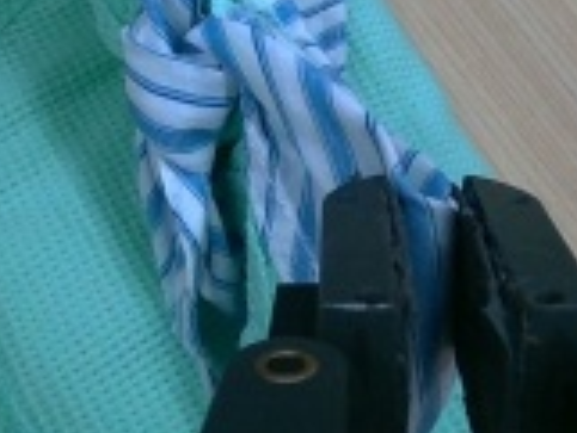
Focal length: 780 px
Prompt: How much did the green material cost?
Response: Can't tell from the photo

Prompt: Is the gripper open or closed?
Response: Mostly closed, with something between its jaws

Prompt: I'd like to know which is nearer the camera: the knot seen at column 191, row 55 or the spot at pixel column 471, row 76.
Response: Looks like the knot seen at column 191, row 55.

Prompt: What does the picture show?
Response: A black gripper has a knotted blue-and-white striped strip of fabric between its jaws, above green textured material on a light wood-look surface.

